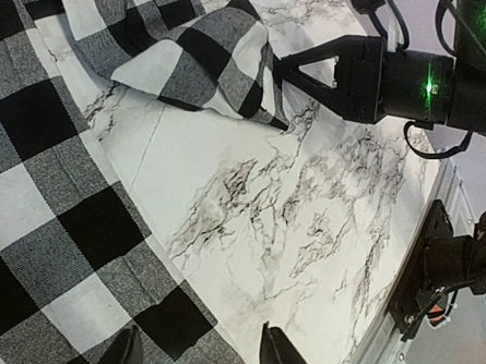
How much do the fingers need to go left or right to get in line with the black-and-white checked cloth shirt near (0,253)? Round it. Reply in plain English.
Looks like 0.11 metres to the left.
The black-and-white checked cloth shirt near (0,253): how far in front of the fingers, along the direction the hand points? Round it. Reply in plain English.
0.08 metres in the pointing direction.
